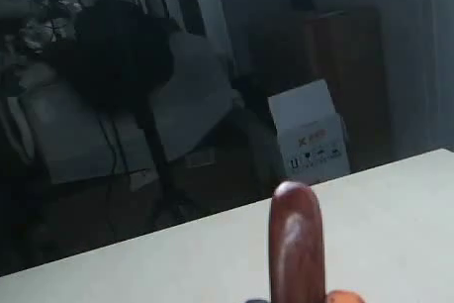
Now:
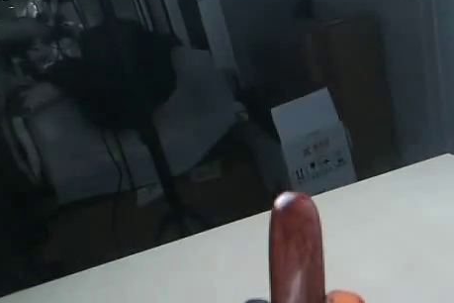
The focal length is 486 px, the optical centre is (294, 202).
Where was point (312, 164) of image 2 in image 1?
[306, 154]
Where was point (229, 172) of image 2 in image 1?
[224, 160]
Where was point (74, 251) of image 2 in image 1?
[66, 233]
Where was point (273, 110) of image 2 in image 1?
[270, 99]
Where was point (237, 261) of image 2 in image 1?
[235, 248]
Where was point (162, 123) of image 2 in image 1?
[158, 108]
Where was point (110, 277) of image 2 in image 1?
[109, 259]
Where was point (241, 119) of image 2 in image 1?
[237, 106]
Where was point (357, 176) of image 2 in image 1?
[351, 168]
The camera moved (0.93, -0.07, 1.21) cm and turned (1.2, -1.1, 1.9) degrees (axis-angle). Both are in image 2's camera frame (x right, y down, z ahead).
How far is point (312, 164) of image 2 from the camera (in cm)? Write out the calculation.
Match in image 1: (306, 154)
Lens distortion: small
Without the rotation = (306, 154) rotated by (-1.2, 1.1, -1.9) degrees = (314, 164)
Disparity in x = 314 - 312 = 2 px, too small to triangulate
Estimated depth ≈ 147.5 cm
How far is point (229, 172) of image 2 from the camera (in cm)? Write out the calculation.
Match in image 1: (224, 160)
Lens distortion: small
Without the rotation = (224, 160) rotated by (-1.2, 1.1, -1.9) degrees = (232, 173)
Disparity in x = 232 - 229 = 3 px, too small to triangulate
Estimated depth ≈ 165.0 cm
